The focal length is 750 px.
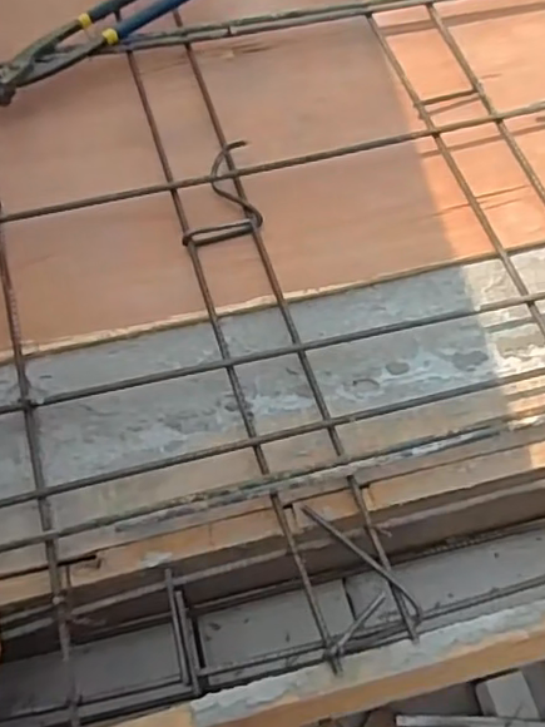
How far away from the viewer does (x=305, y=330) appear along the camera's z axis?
1.745 ft

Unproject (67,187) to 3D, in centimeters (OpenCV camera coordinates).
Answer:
(-15.8, -13.6, 57.6)

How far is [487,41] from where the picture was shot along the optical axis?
0.64 meters

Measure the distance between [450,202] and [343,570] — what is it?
0.30 metres

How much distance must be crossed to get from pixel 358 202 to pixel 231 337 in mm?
147

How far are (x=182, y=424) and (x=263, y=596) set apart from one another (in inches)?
6.39

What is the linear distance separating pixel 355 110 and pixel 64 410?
0.33 metres

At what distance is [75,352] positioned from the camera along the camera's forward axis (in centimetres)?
52.7

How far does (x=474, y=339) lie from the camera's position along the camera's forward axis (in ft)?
1.73

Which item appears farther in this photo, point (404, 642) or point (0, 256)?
point (0, 256)

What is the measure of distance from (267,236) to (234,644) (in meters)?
0.30

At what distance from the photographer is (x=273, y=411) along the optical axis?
20.02 inches

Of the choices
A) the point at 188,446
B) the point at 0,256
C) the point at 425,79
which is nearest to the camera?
the point at 188,446

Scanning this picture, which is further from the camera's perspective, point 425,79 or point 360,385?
point 425,79

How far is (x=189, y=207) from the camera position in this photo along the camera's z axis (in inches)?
22.12

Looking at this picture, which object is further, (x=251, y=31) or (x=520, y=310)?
(x=251, y=31)

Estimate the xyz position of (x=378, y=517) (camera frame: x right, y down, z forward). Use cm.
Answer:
(6.8, 9.8, 47.6)

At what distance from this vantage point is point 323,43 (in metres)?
0.63

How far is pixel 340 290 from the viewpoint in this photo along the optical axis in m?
0.55

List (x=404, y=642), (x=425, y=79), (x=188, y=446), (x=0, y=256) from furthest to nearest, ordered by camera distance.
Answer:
(x=425, y=79)
(x=0, y=256)
(x=188, y=446)
(x=404, y=642)

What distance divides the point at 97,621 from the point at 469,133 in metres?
0.45

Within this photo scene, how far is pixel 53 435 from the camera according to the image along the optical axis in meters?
0.50

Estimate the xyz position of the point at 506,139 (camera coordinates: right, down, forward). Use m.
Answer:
(0.187, -0.179, 0.589)
